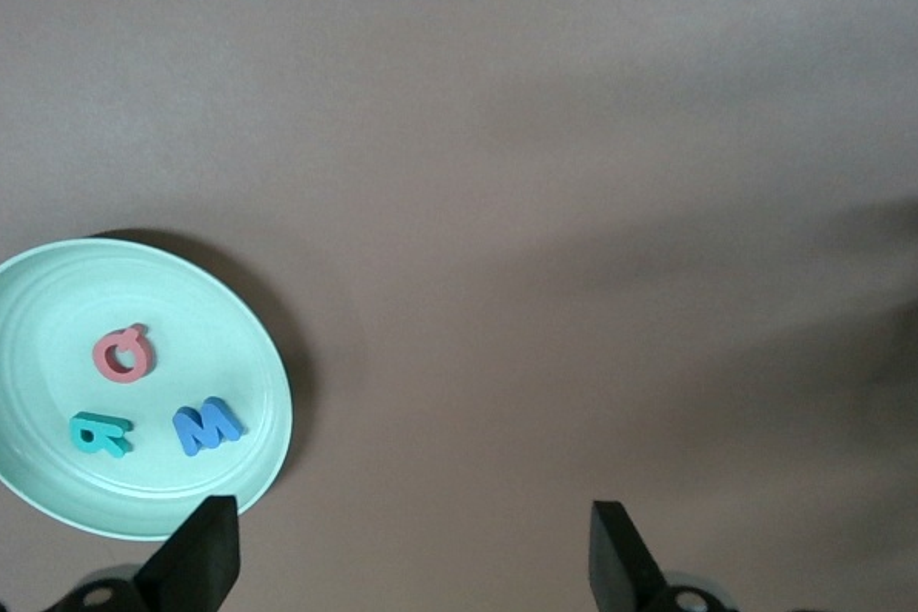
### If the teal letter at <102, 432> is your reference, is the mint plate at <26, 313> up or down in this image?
up

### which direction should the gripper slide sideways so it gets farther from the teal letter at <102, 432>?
right

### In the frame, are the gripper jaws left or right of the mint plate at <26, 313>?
right

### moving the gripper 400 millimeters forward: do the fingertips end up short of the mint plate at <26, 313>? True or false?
false

